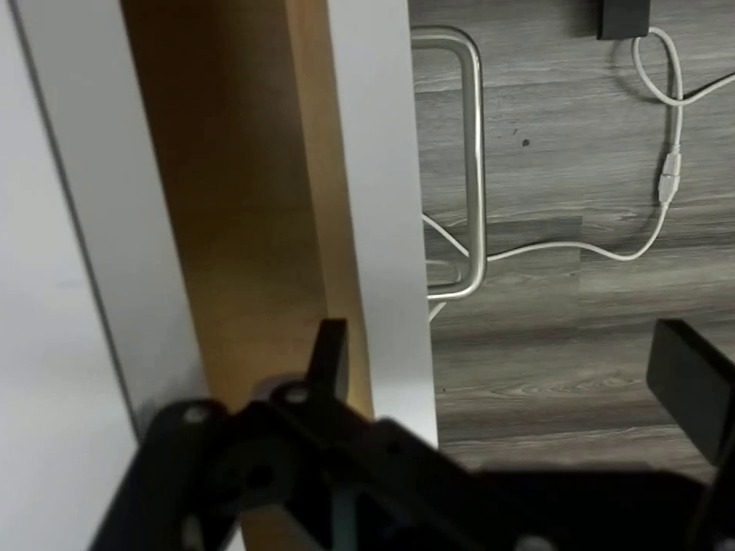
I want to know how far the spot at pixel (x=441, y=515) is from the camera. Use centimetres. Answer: approx. 7.5 cm
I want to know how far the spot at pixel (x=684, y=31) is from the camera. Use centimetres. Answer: approx. 88.1 cm
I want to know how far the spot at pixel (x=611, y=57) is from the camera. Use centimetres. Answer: approx. 89.4 cm
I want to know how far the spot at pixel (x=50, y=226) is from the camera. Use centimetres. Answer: approx. 9.5 cm
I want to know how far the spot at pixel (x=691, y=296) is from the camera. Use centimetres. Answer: approx. 105.8 cm
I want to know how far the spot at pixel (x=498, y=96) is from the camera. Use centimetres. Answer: approx. 91.3 cm
